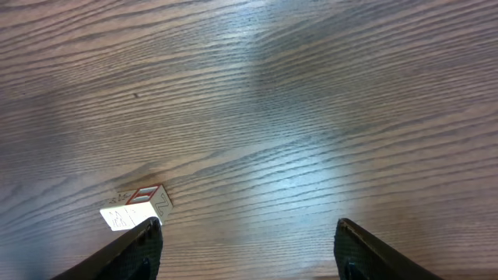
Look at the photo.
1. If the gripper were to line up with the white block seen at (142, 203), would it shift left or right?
I'd say left.
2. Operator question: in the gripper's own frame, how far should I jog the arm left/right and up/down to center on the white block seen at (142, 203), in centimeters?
Move the gripper 10.0cm left and 8.5cm down.
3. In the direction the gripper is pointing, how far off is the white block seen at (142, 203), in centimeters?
Around 12.1cm forward.
